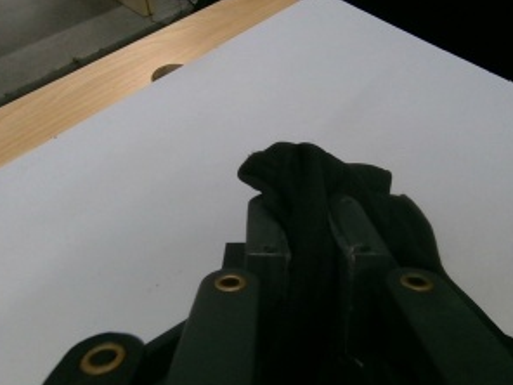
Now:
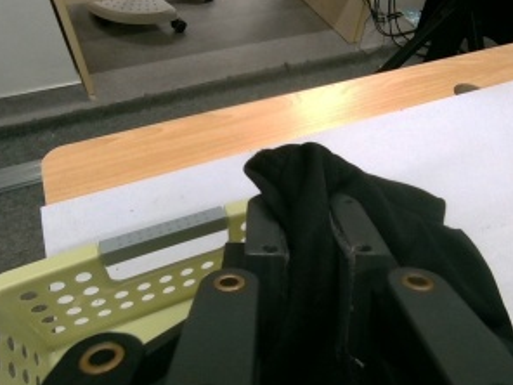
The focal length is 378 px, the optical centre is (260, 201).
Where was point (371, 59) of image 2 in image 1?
hidden
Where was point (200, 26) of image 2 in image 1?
out of view
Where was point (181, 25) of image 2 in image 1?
out of view
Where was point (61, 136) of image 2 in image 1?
out of view
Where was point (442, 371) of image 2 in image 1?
on the gripper
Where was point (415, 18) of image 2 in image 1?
out of view
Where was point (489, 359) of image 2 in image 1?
on the gripper
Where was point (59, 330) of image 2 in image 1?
out of view
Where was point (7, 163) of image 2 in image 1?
out of view
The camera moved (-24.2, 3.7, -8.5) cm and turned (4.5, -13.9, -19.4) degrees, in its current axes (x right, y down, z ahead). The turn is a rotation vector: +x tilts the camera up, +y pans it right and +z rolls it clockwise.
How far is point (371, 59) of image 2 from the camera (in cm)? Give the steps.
Match in image 1: hidden, so can't triangulate
Depth ≈ 162.4 cm
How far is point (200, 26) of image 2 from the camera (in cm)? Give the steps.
Match in image 1: out of view, so can't triangulate
Depth ≈ 168.4 cm
